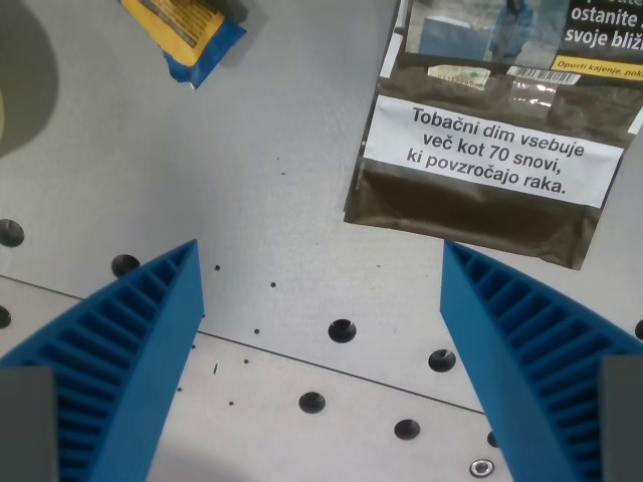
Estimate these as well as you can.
| farther target (the surface at column 531, row 169, the surface at column 481, row 461) | surface at column 481, row 461 |
| the surface at column 441, row 182 camera distance (cm) | 34.4 |
| depth reading for the surface at column 603, row 61 (cm) | 29.3 |
| the surface at column 576, row 86 depth value (cm) | 32.0 |
| Euclidean distance the surface at column 531, row 169 to the surface at column 576, row 86 (cm) | 4.8 |
| depth reading for the surface at column 558, row 183 (cm) | 34.4 |
